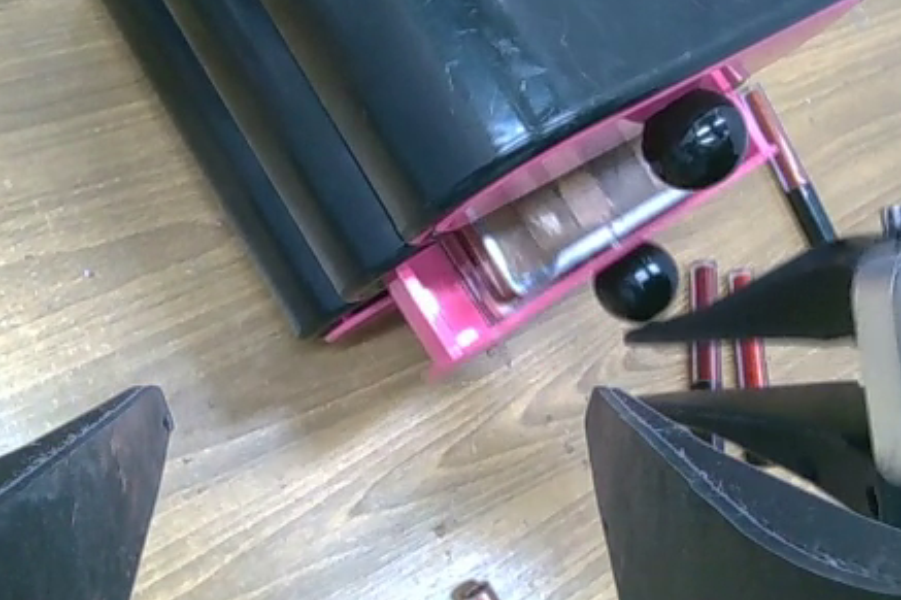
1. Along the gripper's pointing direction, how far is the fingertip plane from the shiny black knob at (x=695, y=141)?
107 millimetres.
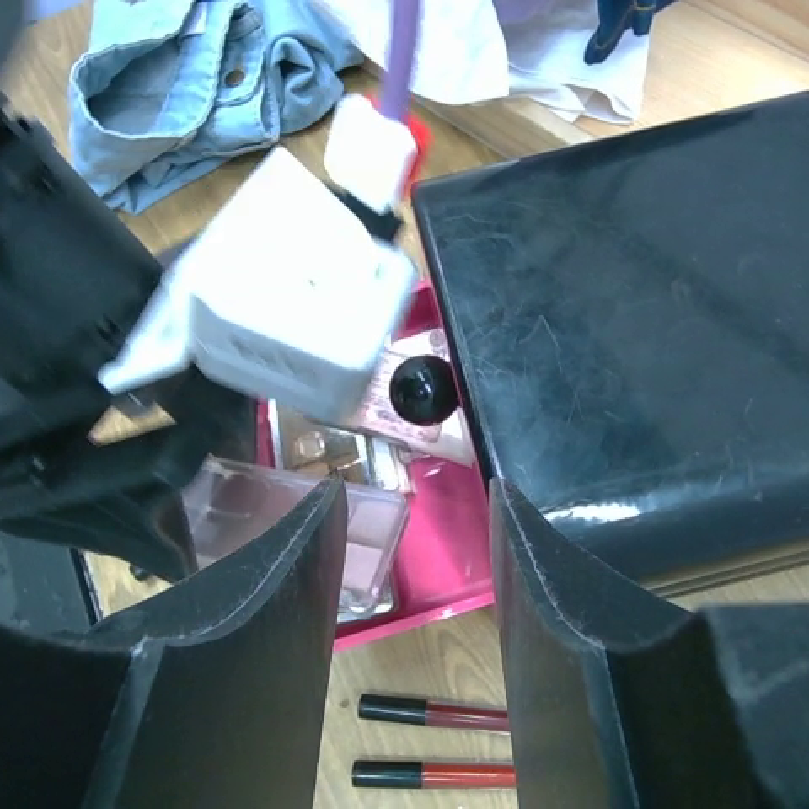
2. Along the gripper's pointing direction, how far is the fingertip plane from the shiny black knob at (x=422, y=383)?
102 millimetres.
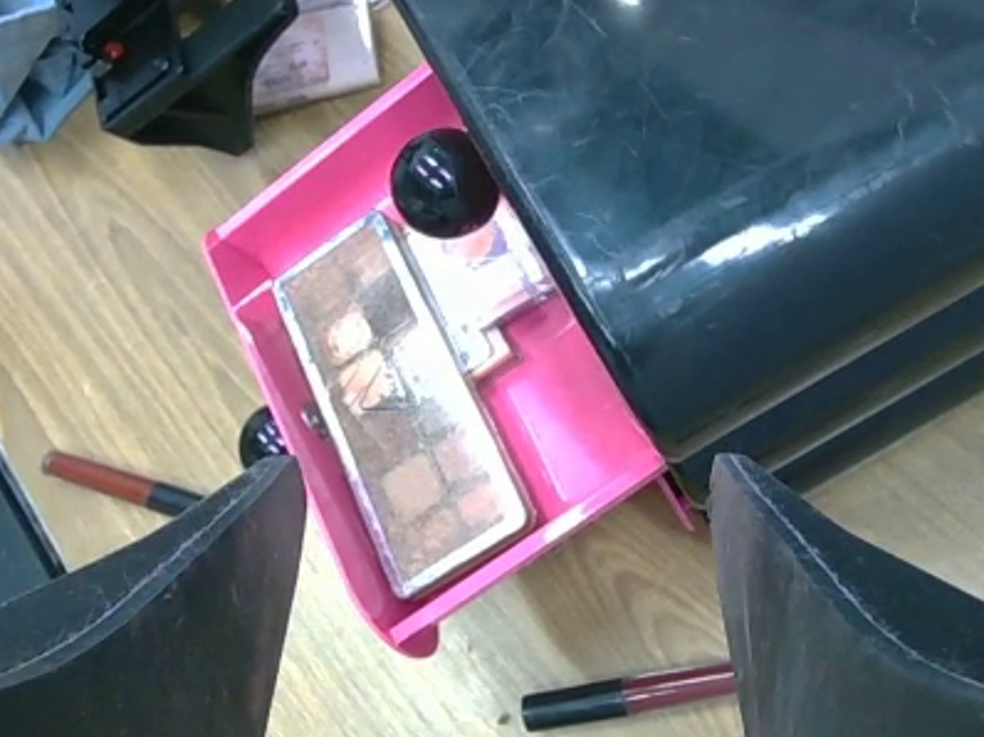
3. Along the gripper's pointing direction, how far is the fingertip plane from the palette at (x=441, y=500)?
81 millimetres.
